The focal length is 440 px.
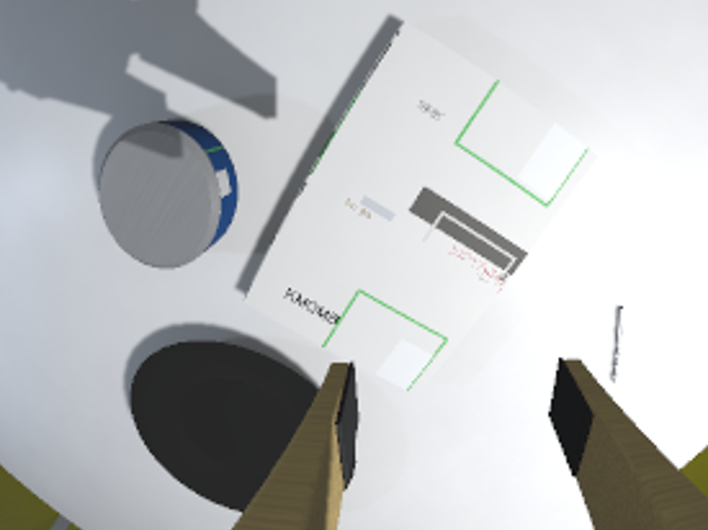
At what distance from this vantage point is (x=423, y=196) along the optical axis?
233 mm

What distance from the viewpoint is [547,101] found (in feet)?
0.71

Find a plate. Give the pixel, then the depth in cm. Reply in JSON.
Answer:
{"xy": [220, 415], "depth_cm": 32.2}

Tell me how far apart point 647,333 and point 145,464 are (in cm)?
45.1

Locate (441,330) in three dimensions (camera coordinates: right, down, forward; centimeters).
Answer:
(5.3, 4.0, 26.1)

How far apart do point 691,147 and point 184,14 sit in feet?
1.06

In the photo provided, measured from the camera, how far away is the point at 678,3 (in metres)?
0.18

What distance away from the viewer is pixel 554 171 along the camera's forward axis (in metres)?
0.22

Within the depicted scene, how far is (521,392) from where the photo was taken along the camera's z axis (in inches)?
11.34

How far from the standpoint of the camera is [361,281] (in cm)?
25.5

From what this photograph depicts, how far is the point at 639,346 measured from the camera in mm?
265

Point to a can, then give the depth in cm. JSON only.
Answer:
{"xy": [168, 191], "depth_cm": 22.7}

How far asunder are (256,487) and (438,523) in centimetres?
16.8

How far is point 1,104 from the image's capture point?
0.25 metres

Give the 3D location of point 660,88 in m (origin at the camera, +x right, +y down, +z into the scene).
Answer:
(0.179, -0.108, 0.202)

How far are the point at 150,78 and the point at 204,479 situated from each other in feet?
1.05
